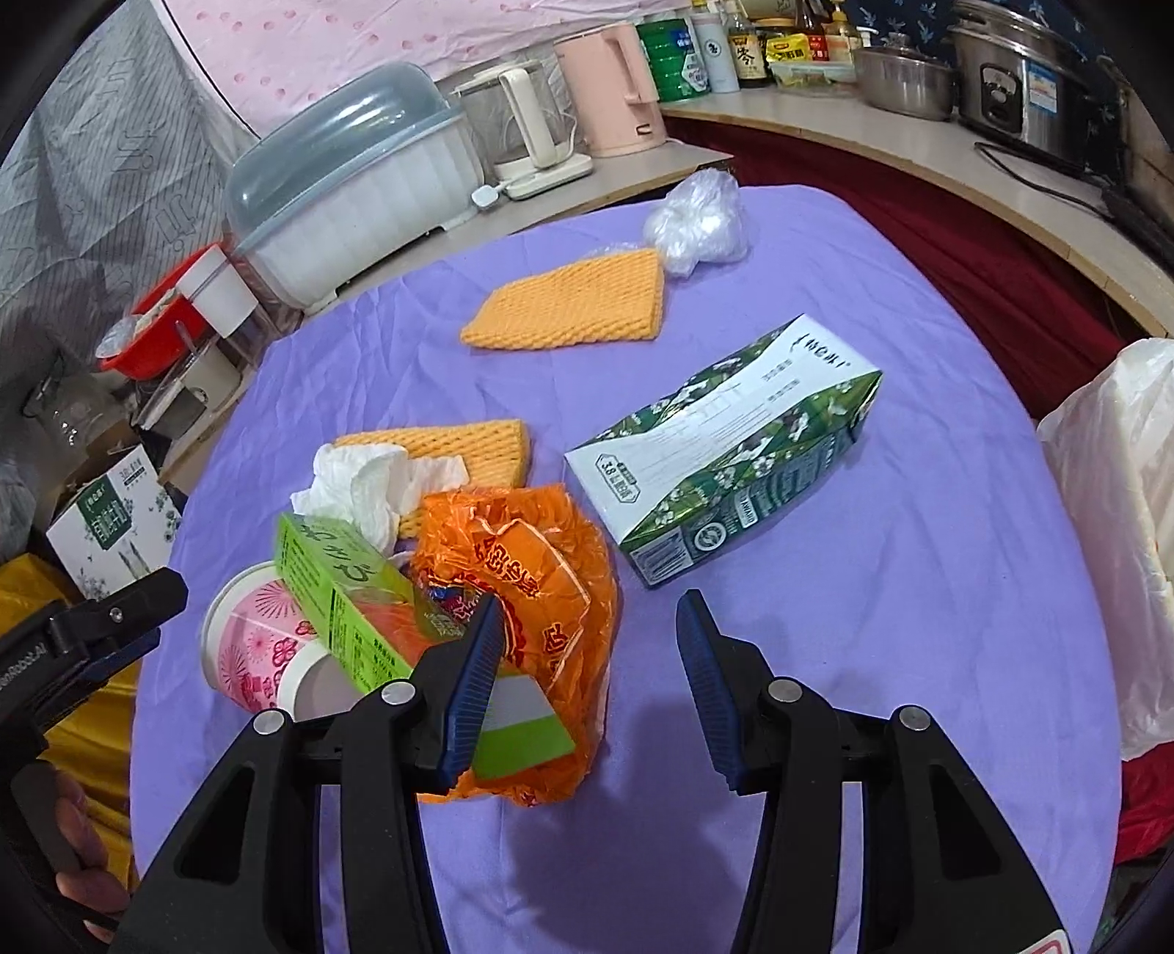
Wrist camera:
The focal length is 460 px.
[INFO] the milk carton camera distance: 14.7 cm
[INFO] the pink paper cup distance to camera: 14.3 cm
[INFO] object width the milk carton: 6.2 cm
[INFO] Distance (the milk carton at [734, 456], the green box at [338, 588]): 14.1 cm
[INFO] 3D dist the orange wrapper at [529, 588] to the pink paper cup at [250, 646]: 12.7 cm
